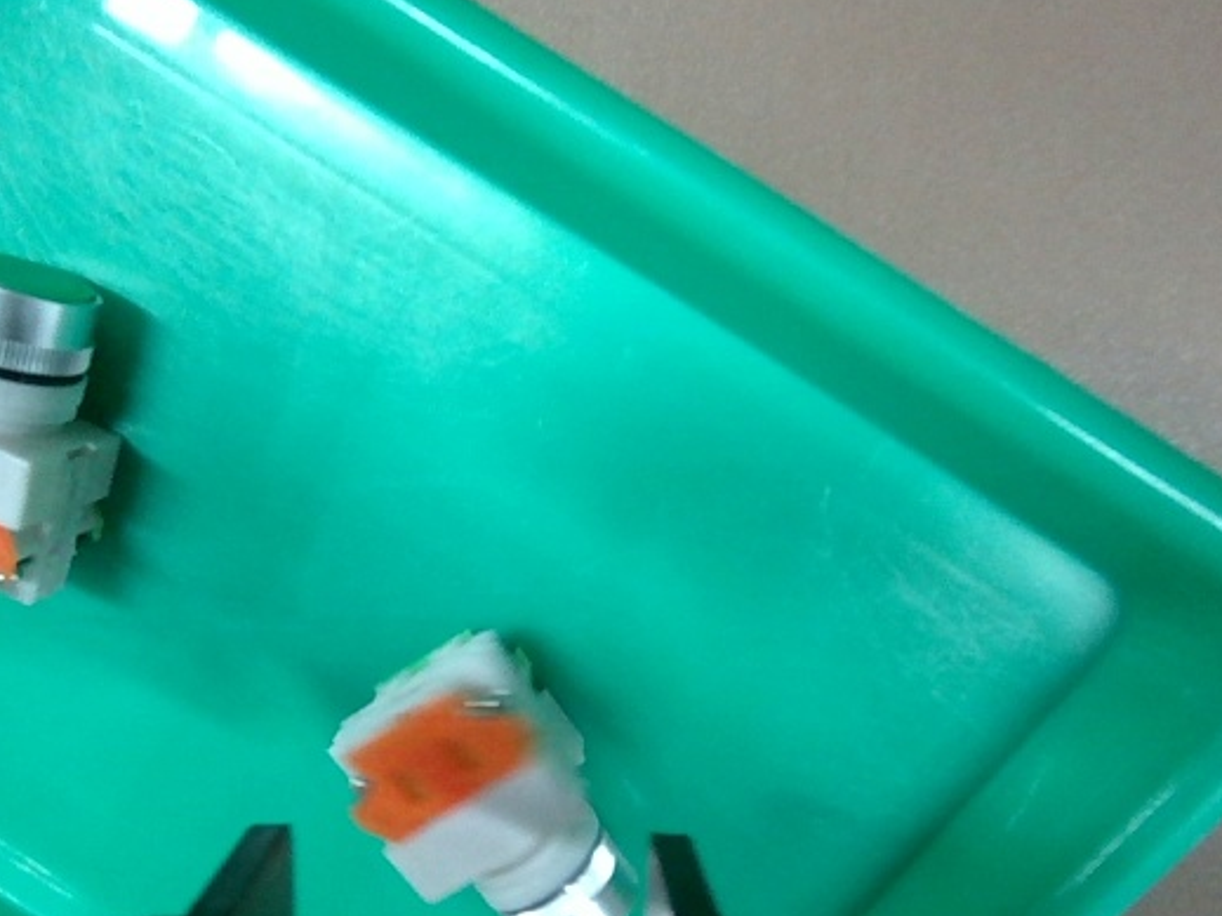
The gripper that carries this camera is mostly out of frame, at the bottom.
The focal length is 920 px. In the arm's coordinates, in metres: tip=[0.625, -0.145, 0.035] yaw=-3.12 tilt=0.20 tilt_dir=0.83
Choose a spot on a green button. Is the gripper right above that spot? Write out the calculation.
Green button: at (472, 785)
Where the gripper would land: (476, 883)
Gap right in the picture ≈ 0.000 m
Gap up in the picture ≈ 0.020 m
Picture right, in the arm's axes = (cos(yaw), sin(yaw)) = (cos(-3.12), sin(-3.12)) = (-1.000, -0.022)
Picture up, in the arm's axes = (-sin(yaw), cos(yaw)) = (0.022, -1.000)
Move = gap right × picture right + gap up × picture up = 0.000 × (-1.000, -0.022) + 0.020 × (0.022, -1.000) = (0.000, -0.020) m
Goal = tip + move = (0.625, -0.145) + (0.000, -0.020) = (0.625, -0.165) m
Length of the move = √(0.000² + (-0.020)²) = 0.02000 m
Lined up (within 0.02 m)? 0.02000 ≥ 0.02, so no
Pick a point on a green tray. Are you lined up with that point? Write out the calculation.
Green tray: at (895, 580)
Where the gripper would land: (476, 883)
Gap right in the picture ≈ 0.078 m
Gap up in the picture ≈ 0.053 m
Picture right, in the arm's axes = (cos(yaw), sin(yaw)) = (cos(-3.12), sin(-3.12)) = (-1.000, -0.022)
Picture up, in the arm's axes = (-sin(yaw), cos(yaw)) = (0.022, -1.000)
Move = gap right × picture right + gap up × picture up = 0.078 × (-1.000, -0.022) + 0.053 × (0.022, -1.000) = (-0.077, -0.055) m
Goal = tip + move = (0.625, -0.145) + (-0.077, -0.055) = (0.548, -0.200) m
Length of the move = √((-0.077)² + (-0.055)²) = 0.095 m
Lined up (within 0.02 m)? 0.095 ≥ 0.02, so no
